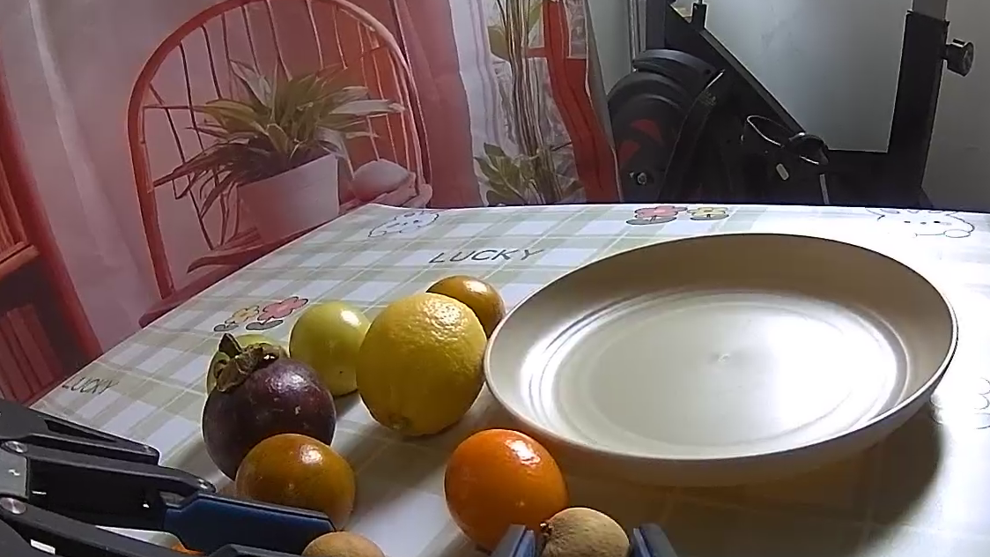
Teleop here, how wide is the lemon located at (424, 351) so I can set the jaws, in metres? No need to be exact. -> about 0.05 metres
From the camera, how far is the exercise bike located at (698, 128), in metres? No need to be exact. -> about 1.17 metres
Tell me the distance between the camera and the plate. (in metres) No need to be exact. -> about 0.28 metres
